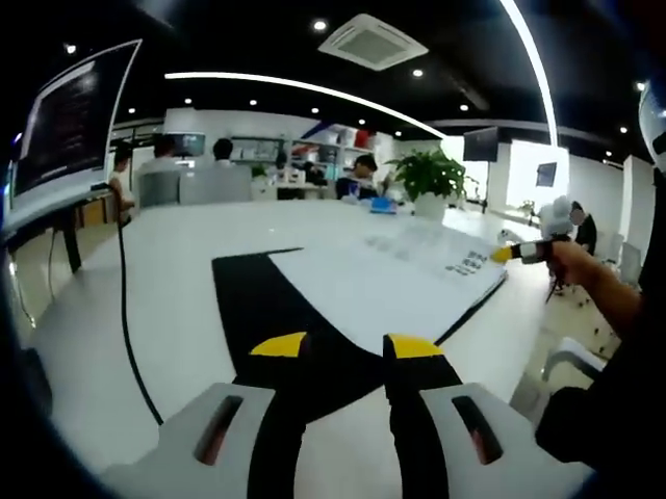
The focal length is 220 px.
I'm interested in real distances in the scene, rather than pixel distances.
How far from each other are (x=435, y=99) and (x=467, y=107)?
0.796 m

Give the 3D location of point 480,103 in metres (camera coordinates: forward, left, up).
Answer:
(3.222, -2.858, 2.927)

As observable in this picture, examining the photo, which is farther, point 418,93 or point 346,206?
point 418,93

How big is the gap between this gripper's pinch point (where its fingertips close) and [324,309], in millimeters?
120

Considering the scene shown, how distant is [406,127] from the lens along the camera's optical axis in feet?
19.208

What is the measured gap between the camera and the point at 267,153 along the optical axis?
15.586ft

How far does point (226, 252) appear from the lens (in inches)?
14.89

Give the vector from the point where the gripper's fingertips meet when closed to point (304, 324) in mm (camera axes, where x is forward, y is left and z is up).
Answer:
(87, 37, -32)

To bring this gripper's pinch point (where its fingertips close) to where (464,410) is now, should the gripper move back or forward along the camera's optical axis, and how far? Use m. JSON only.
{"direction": "back", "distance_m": 0.080}

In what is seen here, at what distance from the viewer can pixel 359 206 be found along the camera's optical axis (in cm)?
116.7

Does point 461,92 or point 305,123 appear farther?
point 305,123

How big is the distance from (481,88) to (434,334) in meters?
4.541

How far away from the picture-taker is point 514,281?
1.125ft

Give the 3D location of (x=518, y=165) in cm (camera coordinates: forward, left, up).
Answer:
(360.4, -401.7, 178.5)

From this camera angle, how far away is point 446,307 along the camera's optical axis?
9.78 inches

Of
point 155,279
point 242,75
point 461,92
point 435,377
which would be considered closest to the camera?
point 435,377

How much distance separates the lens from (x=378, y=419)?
11.3 cm

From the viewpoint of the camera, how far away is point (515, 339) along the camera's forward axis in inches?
7.19

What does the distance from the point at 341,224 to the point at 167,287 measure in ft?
1.777

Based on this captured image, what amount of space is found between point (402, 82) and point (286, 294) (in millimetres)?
4467

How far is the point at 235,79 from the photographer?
3021 mm

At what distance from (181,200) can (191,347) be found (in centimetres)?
110.7

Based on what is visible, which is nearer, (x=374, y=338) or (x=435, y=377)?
(x=435, y=377)

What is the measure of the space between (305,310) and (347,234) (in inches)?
13.99

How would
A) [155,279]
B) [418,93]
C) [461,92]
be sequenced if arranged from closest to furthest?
[155,279] < [461,92] < [418,93]

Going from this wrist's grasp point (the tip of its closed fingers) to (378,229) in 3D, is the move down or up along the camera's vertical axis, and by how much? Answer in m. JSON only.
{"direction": "up", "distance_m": 0.094}

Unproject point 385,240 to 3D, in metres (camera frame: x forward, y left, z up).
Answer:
(0.504, -0.098, 0.007)
